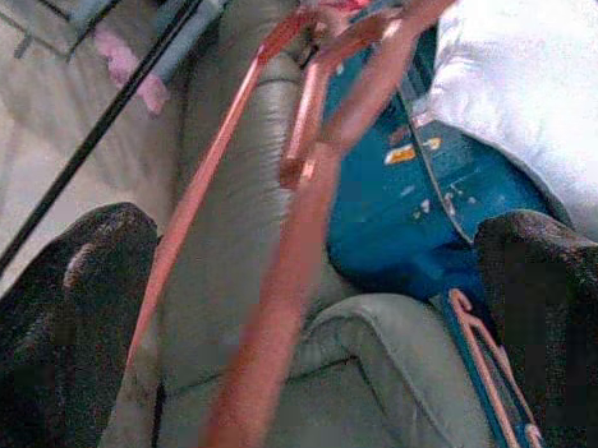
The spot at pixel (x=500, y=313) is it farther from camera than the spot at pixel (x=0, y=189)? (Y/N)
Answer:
N
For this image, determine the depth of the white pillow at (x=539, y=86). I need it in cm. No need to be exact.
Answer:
Depth: 65 cm.
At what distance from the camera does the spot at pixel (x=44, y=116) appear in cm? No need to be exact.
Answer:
About 109 cm from the camera.
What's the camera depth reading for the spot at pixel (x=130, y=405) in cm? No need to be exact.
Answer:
91 cm or so.
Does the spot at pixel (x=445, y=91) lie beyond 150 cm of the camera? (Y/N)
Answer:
N
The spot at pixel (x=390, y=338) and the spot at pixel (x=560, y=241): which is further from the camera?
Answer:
I'd go with the spot at pixel (x=390, y=338).
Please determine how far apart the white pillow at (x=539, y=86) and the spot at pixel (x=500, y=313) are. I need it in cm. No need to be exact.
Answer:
64 cm or so.
